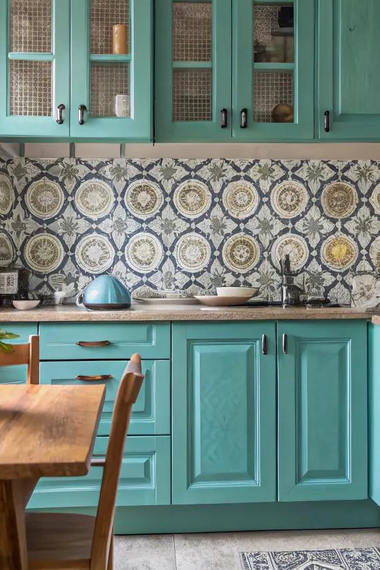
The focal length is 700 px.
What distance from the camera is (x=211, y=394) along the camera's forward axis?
2883mm

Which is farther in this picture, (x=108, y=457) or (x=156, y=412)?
(x=156, y=412)

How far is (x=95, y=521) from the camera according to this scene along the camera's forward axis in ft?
5.30

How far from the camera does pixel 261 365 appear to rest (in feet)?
9.47

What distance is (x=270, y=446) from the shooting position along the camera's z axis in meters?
2.91

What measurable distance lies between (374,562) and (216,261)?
146cm

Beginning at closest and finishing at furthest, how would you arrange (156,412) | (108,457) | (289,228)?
(108,457) < (156,412) < (289,228)

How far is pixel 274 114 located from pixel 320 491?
161cm

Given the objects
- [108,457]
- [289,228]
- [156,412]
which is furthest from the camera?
[289,228]

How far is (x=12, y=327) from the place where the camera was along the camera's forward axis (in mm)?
2821

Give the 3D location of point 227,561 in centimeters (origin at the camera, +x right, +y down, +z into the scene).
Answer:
(14, 103, 269)

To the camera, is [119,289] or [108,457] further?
[119,289]

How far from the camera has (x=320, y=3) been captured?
301 cm

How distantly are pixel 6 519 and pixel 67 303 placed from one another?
6.46ft

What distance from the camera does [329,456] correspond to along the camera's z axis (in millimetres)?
2929

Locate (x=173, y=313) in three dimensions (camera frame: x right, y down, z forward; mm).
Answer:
(-65, 111, 2840)

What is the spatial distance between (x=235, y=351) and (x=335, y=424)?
52cm

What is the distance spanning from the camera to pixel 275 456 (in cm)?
291

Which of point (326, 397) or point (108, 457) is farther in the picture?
point (326, 397)

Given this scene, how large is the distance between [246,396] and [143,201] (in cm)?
107

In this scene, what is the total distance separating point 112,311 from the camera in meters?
2.89

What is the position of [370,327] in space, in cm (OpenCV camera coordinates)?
(75, 17, 291)

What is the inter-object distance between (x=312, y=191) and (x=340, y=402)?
1.06 metres
